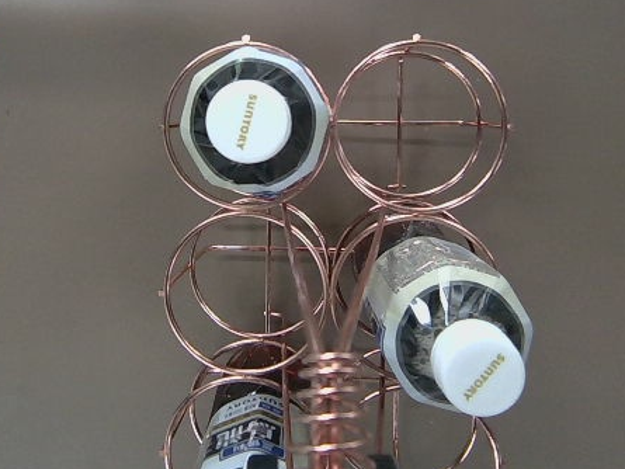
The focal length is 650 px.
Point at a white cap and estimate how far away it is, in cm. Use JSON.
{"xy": [476, 362], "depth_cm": 25.2}
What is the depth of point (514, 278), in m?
0.46
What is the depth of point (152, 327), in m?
0.47
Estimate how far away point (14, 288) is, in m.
0.47
